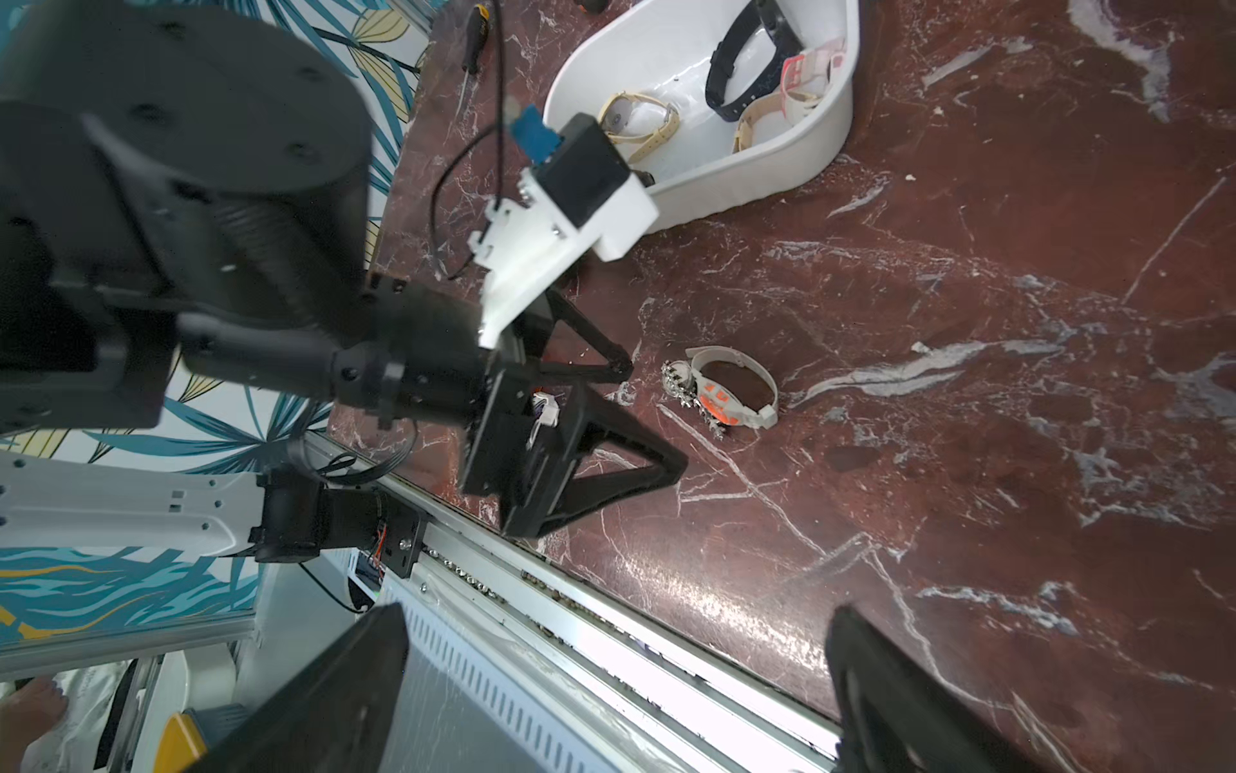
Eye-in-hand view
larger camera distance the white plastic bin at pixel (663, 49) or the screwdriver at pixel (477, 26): The screwdriver
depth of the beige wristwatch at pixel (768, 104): 0.323 m
